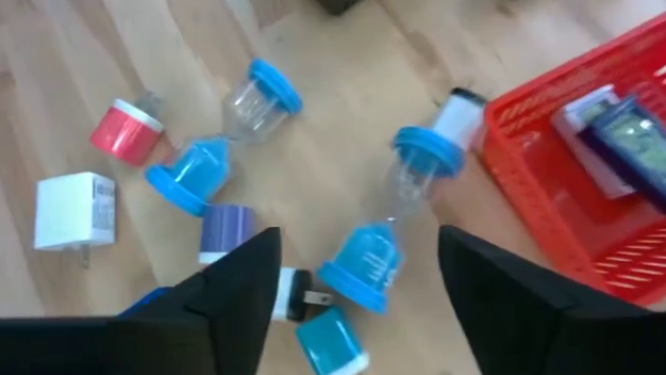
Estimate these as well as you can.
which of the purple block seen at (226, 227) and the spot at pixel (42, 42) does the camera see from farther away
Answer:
The spot at pixel (42, 42) lies farther out.
